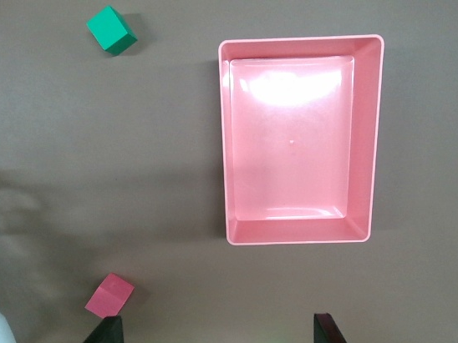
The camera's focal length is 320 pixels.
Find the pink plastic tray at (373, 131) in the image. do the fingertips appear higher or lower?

lower

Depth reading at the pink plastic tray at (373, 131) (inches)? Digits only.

20.1

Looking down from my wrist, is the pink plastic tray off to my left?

no

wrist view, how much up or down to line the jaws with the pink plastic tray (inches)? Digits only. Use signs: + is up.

5.1

